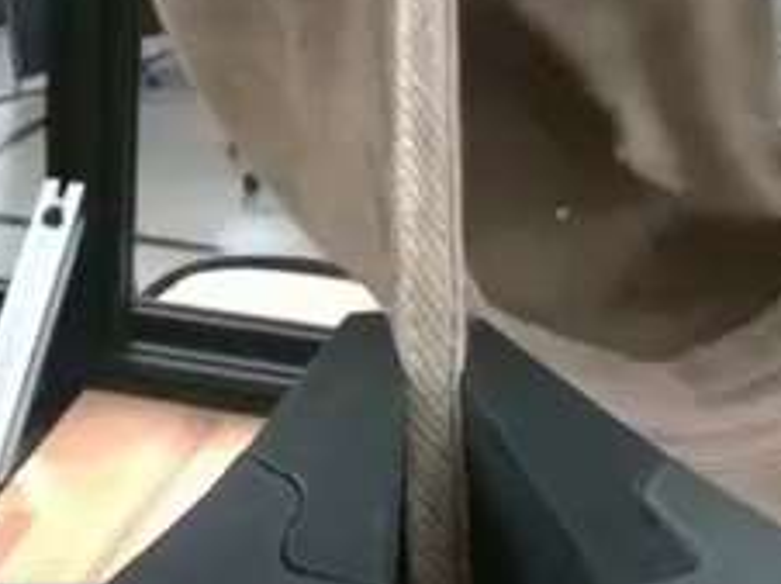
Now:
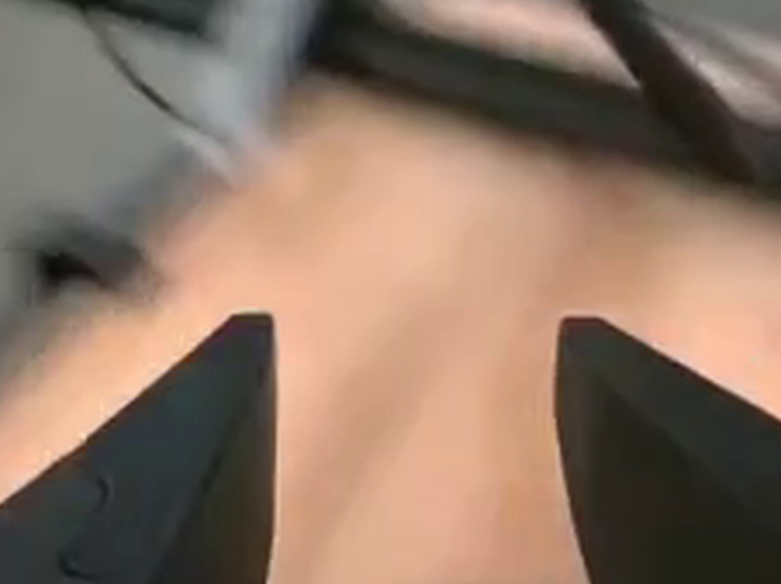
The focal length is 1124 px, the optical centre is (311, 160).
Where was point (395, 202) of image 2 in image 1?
hidden
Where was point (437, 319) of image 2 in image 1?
out of view
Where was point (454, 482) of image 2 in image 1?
out of view
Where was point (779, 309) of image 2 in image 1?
out of view
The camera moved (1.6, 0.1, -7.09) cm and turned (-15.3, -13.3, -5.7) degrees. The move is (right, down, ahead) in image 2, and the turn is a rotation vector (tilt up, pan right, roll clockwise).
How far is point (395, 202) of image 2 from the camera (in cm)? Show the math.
Match in image 1: hidden, so can't triangulate
Depth ≈ 55.5 cm
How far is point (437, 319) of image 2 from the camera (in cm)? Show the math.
Match in image 1: out of view, so can't triangulate
Depth ≈ 48.4 cm
